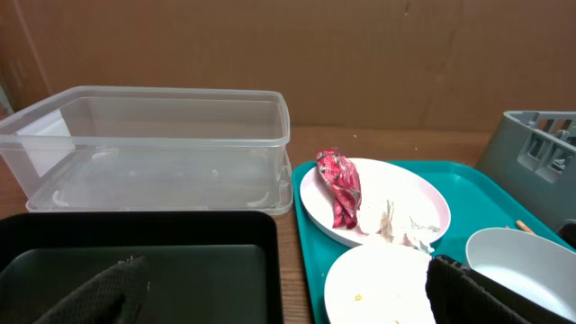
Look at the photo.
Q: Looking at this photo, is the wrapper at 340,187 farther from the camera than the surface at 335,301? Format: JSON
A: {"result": true}
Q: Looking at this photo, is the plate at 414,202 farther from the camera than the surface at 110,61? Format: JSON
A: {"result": false}
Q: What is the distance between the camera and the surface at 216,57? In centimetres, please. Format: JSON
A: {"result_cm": 54.5}
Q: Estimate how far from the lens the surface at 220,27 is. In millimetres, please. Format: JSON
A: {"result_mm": 518}
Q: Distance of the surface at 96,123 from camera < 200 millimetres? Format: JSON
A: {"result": false}
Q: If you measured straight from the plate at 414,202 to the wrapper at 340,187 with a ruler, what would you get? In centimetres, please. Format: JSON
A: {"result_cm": 10.4}
